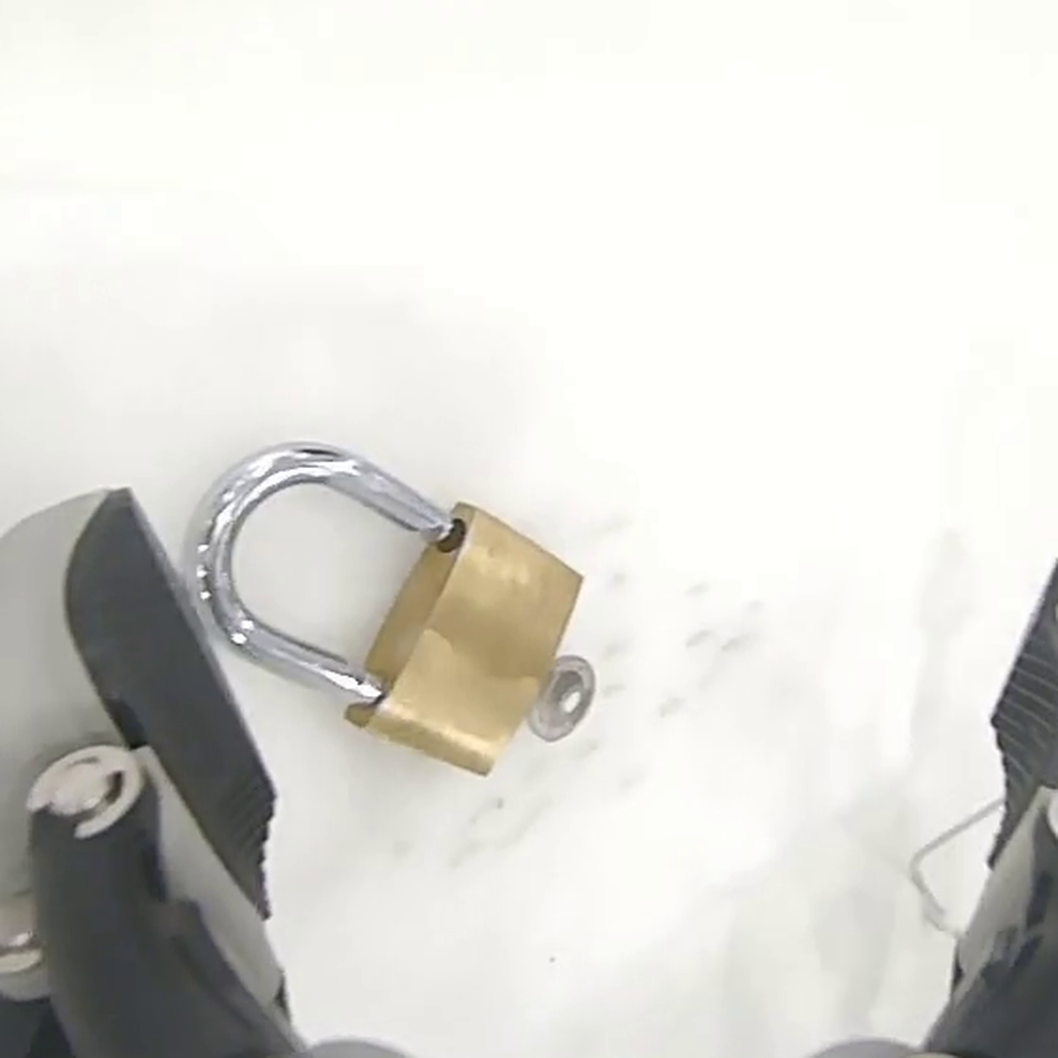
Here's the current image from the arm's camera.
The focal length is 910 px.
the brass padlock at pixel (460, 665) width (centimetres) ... 4.1
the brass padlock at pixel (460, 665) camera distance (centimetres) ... 16.8
